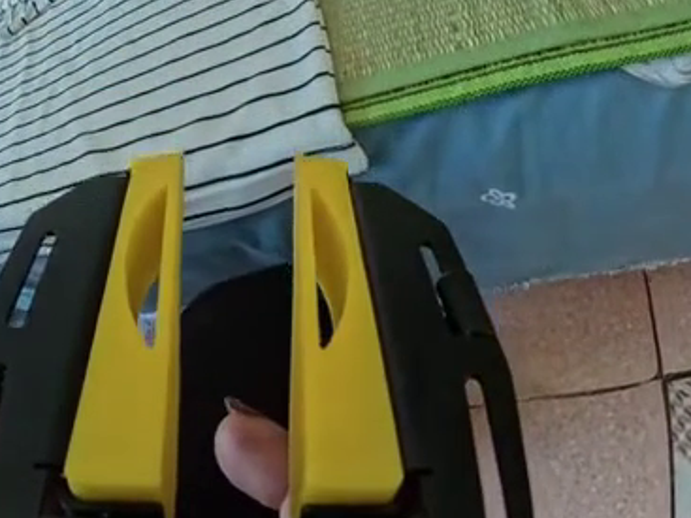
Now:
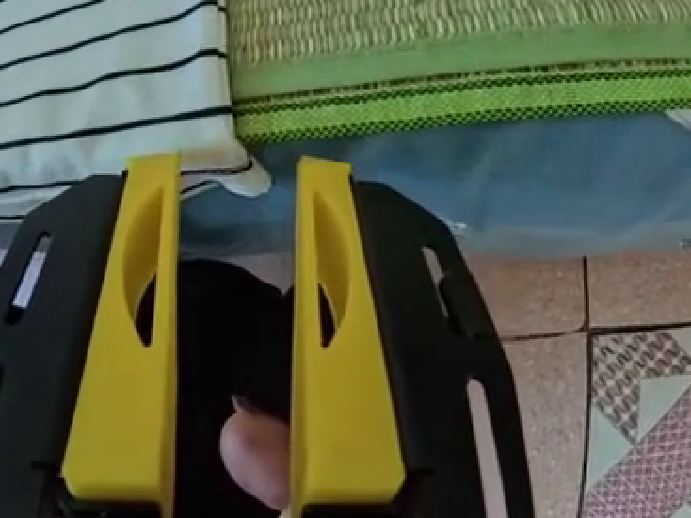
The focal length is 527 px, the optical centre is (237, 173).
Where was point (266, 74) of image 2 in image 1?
[360, 86]
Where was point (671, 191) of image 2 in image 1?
[655, 137]
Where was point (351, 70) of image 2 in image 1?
[412, 73]
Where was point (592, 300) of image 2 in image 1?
[662, 346]
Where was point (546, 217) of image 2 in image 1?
[570, 177]
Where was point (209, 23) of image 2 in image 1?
[320, 59]
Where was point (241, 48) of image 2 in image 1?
[342, 73]
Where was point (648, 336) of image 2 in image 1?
out of view
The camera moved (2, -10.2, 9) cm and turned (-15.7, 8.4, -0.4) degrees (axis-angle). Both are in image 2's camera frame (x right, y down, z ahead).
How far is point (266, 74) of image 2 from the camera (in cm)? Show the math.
In image 1: (360, 86)
Lens distortion: small
Without the rotation = (360, 86) rotated by (15.7, -8.4, 0.4) degrees = (289, -69)
Shift in y = -69 - 74 = -143 px
Pixels from centre = -69 - 173 = -242 px
Depth = (focal length * move down - pixels from centre * move ahead) / shift = (527 * (-10.2) - (-242) * 9) / (-143) = (-5375.4 - (-2178)) / (-143) = -3197.4 / (-143) = 22.4 cm
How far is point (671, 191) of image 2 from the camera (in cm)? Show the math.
In image 1: (655, 137)
Lens distortion: too large to triangulate
Depth by eye: about 18.9 cm
